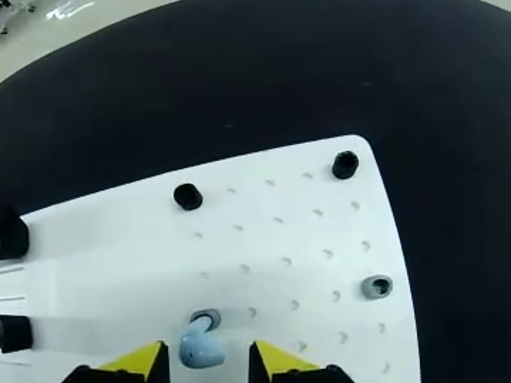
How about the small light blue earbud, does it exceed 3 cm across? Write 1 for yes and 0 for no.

0

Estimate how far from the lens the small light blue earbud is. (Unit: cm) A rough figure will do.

Approximately 11 cm

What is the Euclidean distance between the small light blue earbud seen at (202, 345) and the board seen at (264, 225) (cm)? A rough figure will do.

Approximately 7 cm

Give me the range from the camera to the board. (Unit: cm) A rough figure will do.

Approximately 15 cm

